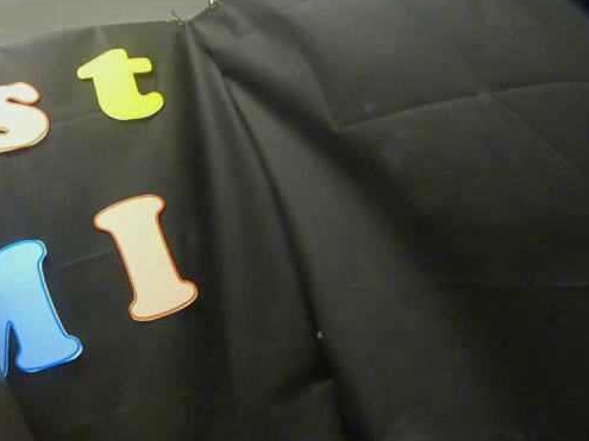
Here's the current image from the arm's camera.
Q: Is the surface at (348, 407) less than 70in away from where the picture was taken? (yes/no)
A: Yes.
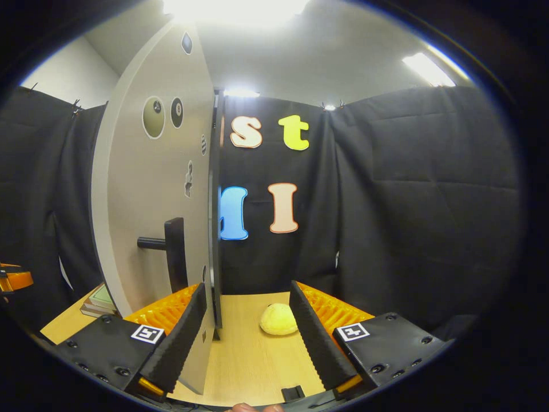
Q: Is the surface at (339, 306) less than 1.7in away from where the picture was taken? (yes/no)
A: No.
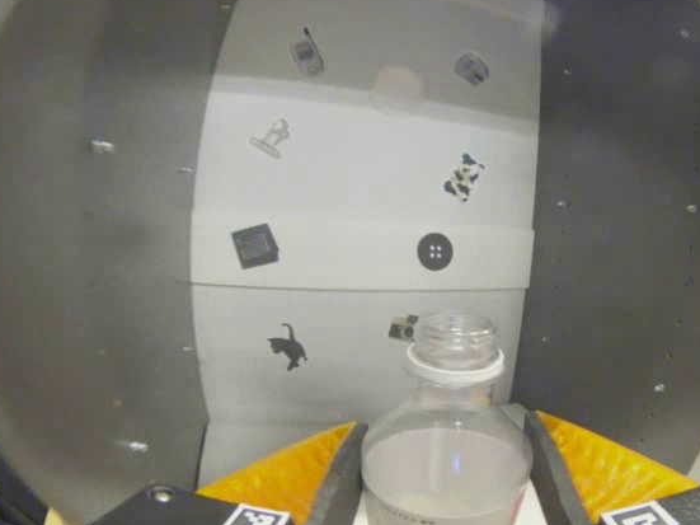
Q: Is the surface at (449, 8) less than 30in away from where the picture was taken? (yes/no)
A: Yes.
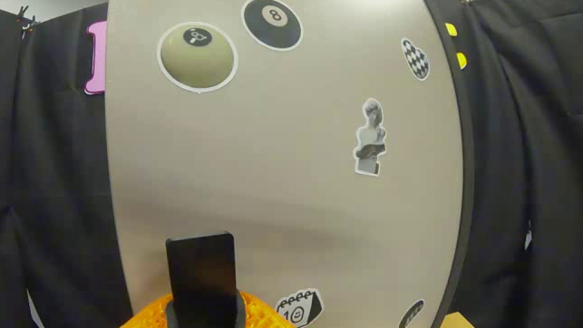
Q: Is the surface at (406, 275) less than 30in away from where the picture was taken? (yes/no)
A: Yes.
